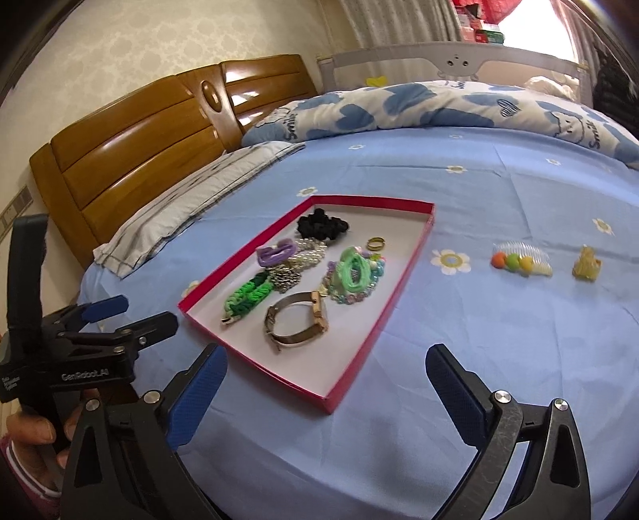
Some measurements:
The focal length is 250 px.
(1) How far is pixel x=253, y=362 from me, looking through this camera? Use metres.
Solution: 0.170
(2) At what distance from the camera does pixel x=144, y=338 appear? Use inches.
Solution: 4.9
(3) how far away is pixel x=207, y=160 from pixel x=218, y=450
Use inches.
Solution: 43.6
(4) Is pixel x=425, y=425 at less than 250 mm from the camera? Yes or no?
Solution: yes
